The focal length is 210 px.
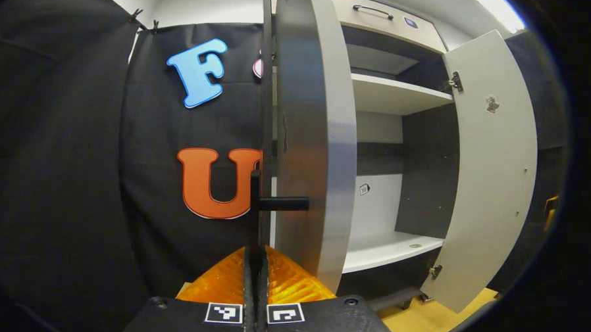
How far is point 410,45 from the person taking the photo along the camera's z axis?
38.0 cm

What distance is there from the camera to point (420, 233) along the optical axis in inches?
21.16

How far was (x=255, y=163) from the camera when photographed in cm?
71.0

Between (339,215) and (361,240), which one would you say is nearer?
(339,215)

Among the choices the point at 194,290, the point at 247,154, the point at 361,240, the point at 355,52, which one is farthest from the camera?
the point at 247,154

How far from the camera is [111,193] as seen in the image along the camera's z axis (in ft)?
1.628

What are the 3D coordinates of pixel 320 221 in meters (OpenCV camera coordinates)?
(0.013, 0.030, 0.096)

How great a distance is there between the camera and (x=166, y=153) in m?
0.650

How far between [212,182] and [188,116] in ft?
0.963

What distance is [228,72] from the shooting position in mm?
698

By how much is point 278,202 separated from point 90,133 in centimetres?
68.7

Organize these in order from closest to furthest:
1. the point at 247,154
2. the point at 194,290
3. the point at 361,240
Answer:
1. the point at 194,290
2. the point at 361,240
3. the point at 247,154

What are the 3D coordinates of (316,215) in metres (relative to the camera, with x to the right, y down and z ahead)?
(0.011, 0.029, 0.104)

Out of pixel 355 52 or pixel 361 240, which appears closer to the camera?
pixel 355 52

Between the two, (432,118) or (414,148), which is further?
(414,148)

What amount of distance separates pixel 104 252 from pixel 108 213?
0.535 feet

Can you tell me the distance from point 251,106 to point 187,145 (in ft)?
0.943

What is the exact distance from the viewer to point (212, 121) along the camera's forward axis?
2.259ft

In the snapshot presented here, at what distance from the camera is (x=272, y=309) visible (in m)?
0.061

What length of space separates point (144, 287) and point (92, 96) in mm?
881

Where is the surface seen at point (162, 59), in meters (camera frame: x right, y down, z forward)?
(-0.536, -0.507, 0.628)

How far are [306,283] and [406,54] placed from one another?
610 millimetres

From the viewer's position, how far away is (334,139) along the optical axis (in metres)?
0.089
